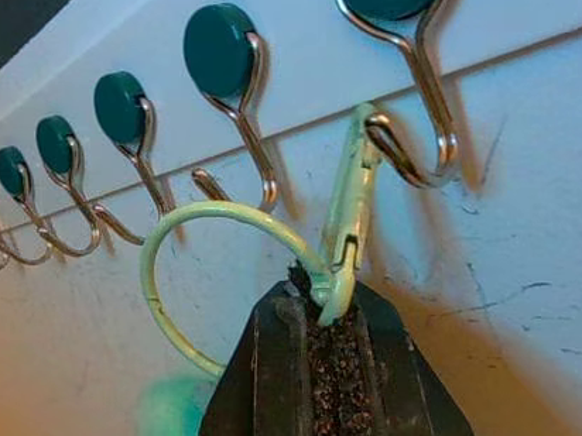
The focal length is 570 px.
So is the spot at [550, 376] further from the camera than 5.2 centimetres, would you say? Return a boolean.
True
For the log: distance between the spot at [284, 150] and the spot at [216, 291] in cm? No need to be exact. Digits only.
5
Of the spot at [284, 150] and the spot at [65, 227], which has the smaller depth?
spot at [284, 150]
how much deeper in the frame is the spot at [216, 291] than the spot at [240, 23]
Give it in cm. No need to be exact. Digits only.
4
